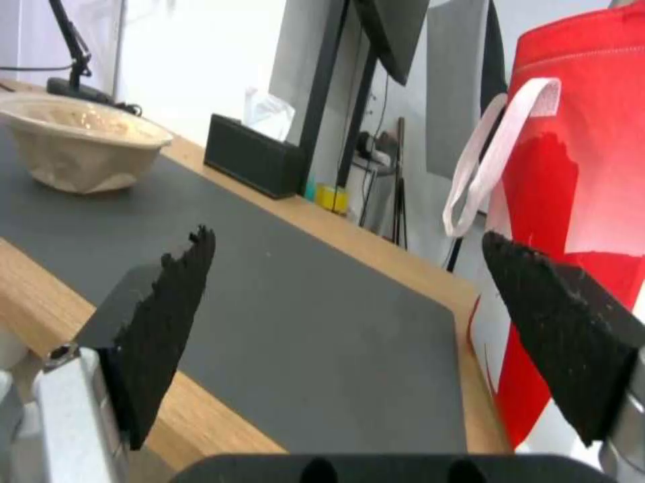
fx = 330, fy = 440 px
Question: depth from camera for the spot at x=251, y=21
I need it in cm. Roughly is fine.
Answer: 88 cm.

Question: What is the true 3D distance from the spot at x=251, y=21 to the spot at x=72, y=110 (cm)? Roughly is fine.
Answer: 54 cm.

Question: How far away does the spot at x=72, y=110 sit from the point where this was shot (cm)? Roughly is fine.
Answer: 46 cm.

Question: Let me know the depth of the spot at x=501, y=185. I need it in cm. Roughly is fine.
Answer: 31 cm.

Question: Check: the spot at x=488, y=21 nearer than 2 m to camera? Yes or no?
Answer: Yes.

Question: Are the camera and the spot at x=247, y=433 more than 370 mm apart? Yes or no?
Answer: No.

